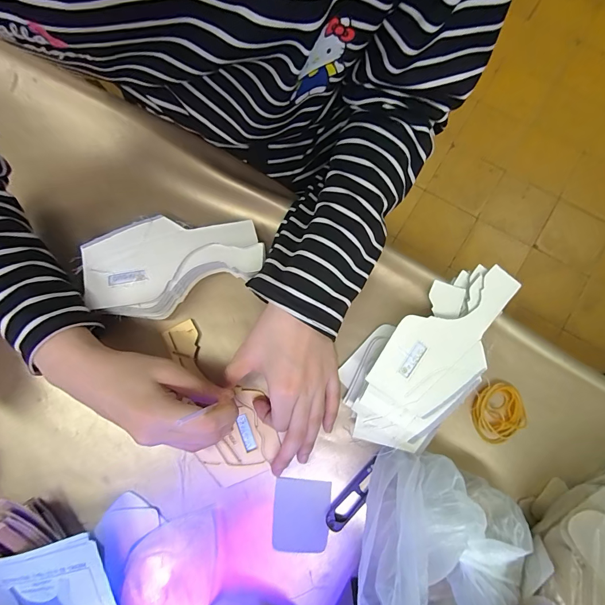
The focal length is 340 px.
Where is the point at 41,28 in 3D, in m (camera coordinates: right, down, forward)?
(-0.164, -0.172, 0.251)

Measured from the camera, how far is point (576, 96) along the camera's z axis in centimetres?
114.7

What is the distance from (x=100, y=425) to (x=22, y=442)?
76 millimetres

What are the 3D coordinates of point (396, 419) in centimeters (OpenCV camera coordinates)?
(8.5, 10.6, 29.1)

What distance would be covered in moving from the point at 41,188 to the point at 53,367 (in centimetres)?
23.8

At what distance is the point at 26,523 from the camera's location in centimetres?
29.8

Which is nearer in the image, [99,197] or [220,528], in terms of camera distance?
[220,528]

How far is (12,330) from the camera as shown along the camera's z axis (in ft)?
0.955

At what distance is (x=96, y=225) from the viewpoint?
40.8 cm

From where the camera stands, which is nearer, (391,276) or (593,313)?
(391,276)

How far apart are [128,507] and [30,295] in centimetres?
20.5

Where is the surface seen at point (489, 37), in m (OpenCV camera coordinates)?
(0.143, -0.198, 0.264)

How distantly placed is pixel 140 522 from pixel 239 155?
1.260 feet

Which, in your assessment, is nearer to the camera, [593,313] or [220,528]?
[220,528]

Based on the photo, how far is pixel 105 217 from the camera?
408mm

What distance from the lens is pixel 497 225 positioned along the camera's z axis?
104.7 cm

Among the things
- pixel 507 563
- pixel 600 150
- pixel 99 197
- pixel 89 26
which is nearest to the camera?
pixel 507 563

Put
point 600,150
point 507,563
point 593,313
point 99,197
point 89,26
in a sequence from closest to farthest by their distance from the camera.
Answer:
point 507,563 → point 89,26 → point 99,197 → point 593,313 → point 600,150

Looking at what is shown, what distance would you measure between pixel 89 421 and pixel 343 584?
287 mm

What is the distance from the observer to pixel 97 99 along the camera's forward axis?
1.364ft

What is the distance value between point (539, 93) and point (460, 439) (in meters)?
1.455

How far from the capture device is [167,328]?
1.187 ft

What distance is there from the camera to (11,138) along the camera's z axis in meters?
0.431
